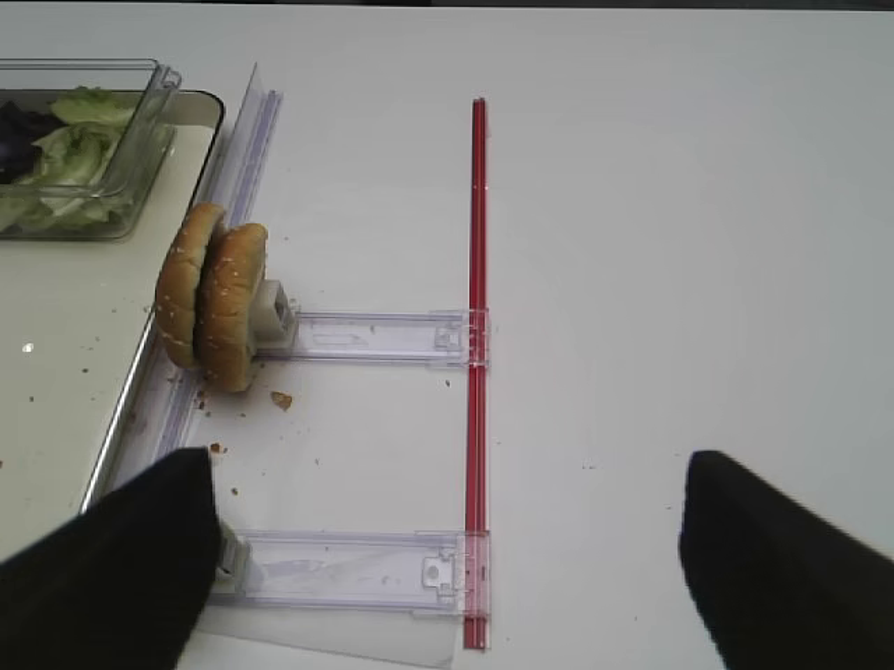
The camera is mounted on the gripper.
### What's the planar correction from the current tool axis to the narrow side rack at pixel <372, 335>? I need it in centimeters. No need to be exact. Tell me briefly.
Shift 5 cm left and 9 cm down.

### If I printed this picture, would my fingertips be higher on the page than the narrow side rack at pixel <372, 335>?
No.

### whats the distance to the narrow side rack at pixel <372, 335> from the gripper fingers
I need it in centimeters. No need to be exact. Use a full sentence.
Measured at the fingertips, my distance to the narrow side rack at pixel <372, 335> is 29 cm.

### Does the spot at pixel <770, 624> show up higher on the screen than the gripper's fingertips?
No.

